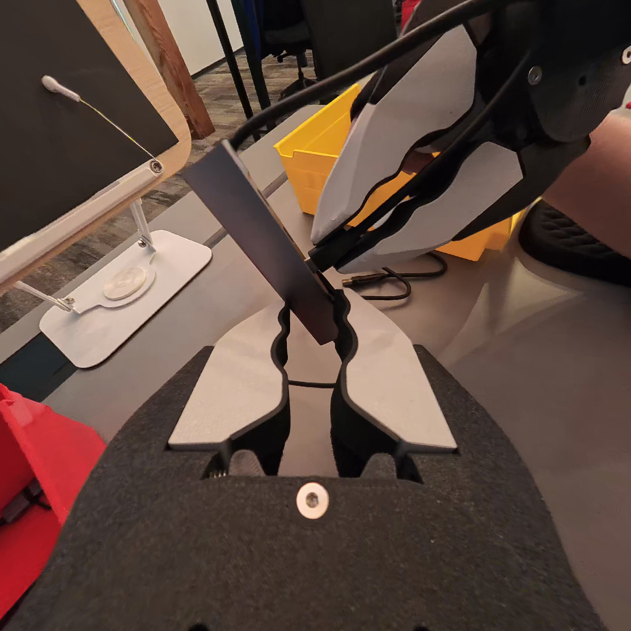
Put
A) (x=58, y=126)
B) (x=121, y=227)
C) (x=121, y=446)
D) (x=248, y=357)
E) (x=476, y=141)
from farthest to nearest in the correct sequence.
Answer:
(x=121, y=227), (x=58, y=126), (x=476, y=141), (x=248, y=357), (x=121, y=446)

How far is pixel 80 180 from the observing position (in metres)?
0.25

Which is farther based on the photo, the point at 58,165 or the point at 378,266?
the point at 58,165

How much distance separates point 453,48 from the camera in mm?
98

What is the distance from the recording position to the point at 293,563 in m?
0.04

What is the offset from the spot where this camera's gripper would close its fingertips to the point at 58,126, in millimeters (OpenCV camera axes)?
(-226, -158, 90)

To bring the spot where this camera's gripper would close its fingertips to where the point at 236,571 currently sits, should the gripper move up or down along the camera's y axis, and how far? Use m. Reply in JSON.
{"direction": "down", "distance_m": 0.048}

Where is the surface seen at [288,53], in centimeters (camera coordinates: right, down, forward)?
(-23.4, -223.5, 225.7)

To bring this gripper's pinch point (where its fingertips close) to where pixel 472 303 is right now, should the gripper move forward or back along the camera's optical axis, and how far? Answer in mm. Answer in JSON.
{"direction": "forward", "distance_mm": 138}

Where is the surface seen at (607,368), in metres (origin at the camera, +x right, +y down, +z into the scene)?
(0.248, 0.045, 0.225)

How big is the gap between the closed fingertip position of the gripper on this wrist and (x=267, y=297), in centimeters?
20.2

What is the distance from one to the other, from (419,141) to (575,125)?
0.07m

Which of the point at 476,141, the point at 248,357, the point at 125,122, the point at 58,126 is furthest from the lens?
the point at 125,122

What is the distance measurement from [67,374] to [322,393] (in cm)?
31.3

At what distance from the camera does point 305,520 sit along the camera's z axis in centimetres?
4.7

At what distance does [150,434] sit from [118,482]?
0.01m

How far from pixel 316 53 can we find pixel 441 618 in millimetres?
1473

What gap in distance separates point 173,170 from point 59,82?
10.1 cm

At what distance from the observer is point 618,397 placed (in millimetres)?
211

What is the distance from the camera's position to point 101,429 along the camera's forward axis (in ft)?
0.89

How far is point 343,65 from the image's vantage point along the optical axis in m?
1.10

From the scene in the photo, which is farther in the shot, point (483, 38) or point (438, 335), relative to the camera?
point (438, 335)

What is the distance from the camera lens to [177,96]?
2.35 m

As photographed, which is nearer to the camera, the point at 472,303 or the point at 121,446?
the point at 121,446

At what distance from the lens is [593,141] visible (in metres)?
0.20

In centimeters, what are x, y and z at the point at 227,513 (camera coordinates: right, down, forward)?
(-1.6, 3.5, 4.7)

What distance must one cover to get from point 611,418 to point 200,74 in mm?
5913
